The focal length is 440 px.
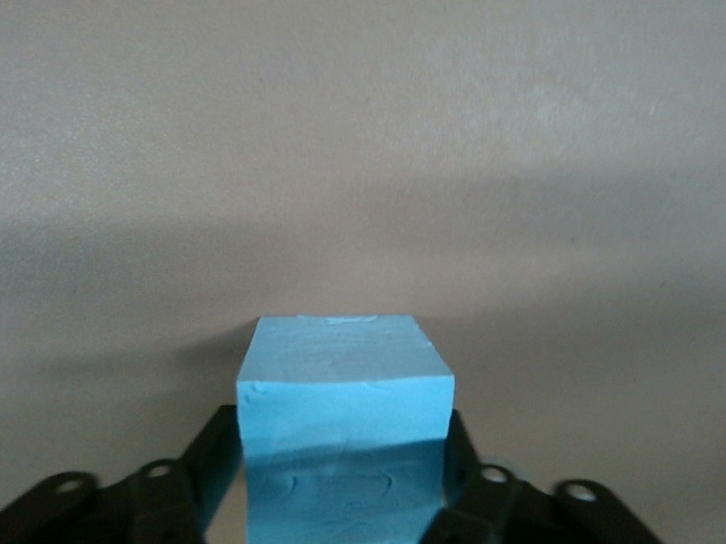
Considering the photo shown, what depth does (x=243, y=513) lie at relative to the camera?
181 millimetres

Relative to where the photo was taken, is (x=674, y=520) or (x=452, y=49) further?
(x=674, y=520)

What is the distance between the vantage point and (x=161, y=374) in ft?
0.55

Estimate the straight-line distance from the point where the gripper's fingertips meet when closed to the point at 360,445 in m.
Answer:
0.04

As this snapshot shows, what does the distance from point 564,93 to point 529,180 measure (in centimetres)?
3.5

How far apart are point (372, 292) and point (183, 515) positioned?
102 millimetres

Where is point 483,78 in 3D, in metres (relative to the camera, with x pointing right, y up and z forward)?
(0.043, 0.073, 0.161)

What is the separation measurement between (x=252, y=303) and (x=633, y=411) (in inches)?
6.88

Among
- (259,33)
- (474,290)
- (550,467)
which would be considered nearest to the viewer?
(259,33)

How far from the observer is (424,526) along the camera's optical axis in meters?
0.14

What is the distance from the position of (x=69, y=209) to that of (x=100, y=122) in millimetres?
31

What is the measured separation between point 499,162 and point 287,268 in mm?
90

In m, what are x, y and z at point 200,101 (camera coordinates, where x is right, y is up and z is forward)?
(-0.057, 0.060, 0.149)

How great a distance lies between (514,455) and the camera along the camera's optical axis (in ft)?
0.64

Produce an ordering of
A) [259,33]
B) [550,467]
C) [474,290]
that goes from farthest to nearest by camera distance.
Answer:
[550,467], [474,290], [259,33]

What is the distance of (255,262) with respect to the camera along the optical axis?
0.16 metres

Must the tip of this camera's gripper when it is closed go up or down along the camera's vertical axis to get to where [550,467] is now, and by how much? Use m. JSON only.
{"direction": "down", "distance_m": 0.024}

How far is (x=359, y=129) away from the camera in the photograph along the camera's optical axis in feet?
0.52

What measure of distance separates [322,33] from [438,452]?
0.468ft

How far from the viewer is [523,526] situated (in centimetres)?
10.3

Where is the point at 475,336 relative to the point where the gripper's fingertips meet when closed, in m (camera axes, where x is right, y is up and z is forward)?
(0.055, 0.038, 0.017)

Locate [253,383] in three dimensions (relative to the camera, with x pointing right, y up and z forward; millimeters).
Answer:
(-30, -29, 118)

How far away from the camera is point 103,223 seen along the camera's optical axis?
15.3 centimetres

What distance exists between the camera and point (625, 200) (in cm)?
17.7

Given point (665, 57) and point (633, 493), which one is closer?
point (665, 57)

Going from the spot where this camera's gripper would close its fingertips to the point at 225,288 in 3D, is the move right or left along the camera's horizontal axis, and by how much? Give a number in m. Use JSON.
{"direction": "left", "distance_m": 0.042}
